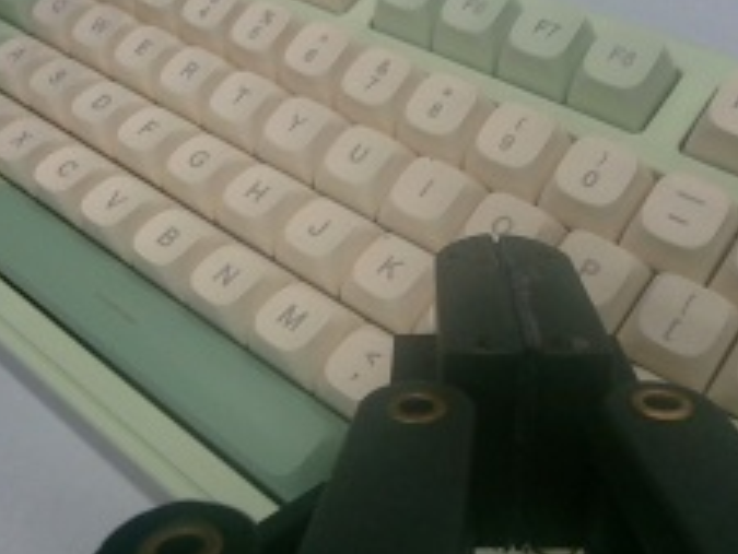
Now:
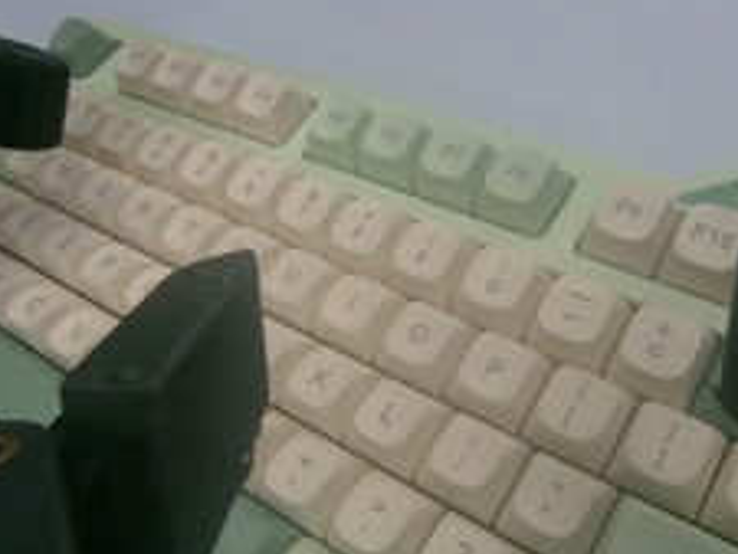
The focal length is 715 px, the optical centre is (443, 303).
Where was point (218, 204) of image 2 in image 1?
[272, 72]
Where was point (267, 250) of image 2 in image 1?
[328, 124]
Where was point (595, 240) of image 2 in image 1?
[706, 138]
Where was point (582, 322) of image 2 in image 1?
[691, 227]
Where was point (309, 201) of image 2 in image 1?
[380, 74]
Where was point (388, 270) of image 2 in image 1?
[468, 155]
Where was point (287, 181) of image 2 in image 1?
[354, 50]
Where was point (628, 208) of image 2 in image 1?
out of view
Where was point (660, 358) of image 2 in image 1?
out of view
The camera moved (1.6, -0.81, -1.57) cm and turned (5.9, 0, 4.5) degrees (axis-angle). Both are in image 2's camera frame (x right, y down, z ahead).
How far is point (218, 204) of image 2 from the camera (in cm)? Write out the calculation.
Same point in image 1: (272, 72)
Lens distortion: small
With the camera's turn undone = (272, 72) rotated by (-5.9, 0, -4.5) degrees = (262, 164)
Disparity in x = 262 - 218 = 44 px
Pixels from centre = 262 - 443 = -181 px
Depth = (focal length * move right - pixels from centre * move ahead) / disparity = (715 * 1.6 - (-181) * (-1.57)) / 44 = (1144 - 284.17) / 44 = 859.83 / 44 = 19.5 cm
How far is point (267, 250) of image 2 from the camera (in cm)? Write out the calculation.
Same point in image 1: (328, 124)
Lens distortion: small
With the camera's turn undone = (328, 124) rotated by (-5.9, 0, -4.5) degrees = (320, 210)
Disparity in x = 320 - 267 = 53 px
Pixels from centre = 320 - 443 = -123 px
Depth = (focal length * move right - pixels from centre * move ahead) / disparity = (715 * 1.6 - (-123) * (-1.57)) / 53 = (1144 - 193.11) / 53 = 950.89 / 53 = 17.9 cm
